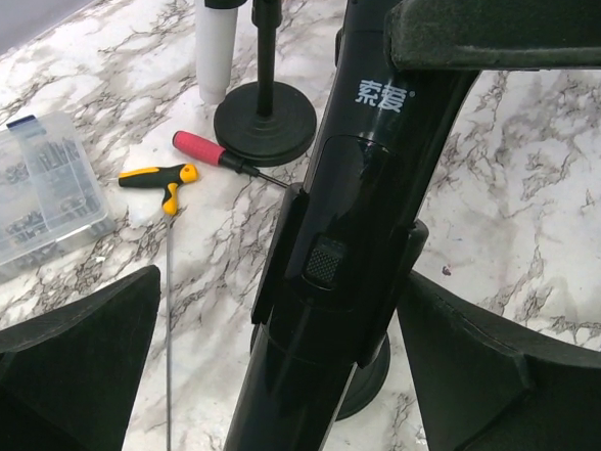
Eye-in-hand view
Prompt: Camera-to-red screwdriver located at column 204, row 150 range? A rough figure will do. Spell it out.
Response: four hundred six millimetres

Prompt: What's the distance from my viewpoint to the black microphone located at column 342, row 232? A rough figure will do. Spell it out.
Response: one hundred eleven millimetres

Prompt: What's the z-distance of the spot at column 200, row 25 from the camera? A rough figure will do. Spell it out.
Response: three hundred ten millimetres

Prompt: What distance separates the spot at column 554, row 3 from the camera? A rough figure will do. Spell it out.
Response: ninety-one millimetres

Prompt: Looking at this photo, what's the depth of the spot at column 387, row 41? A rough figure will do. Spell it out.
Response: ninety-eight millimetres

